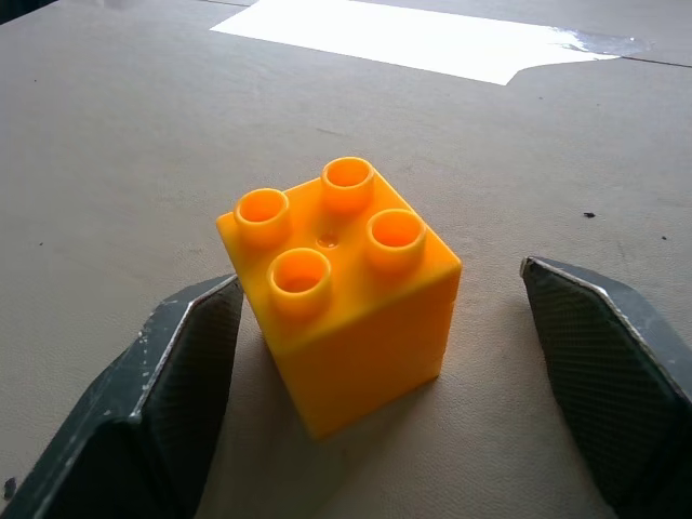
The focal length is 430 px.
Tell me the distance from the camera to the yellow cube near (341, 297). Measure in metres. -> 0.070 m
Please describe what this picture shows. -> The picture shows a yellow-orange toy building block with four round studs, resting on a dull greyish surface between the two dark fingers of a gripper, with a bright white patch in the background.
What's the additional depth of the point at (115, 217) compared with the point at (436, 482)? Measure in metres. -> 0.056 m
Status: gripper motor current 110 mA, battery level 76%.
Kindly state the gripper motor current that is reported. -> The reported gripper motor current is 110 mA.
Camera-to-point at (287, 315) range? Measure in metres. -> 0.067 m
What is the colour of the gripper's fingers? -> The gripper's fingers are black.
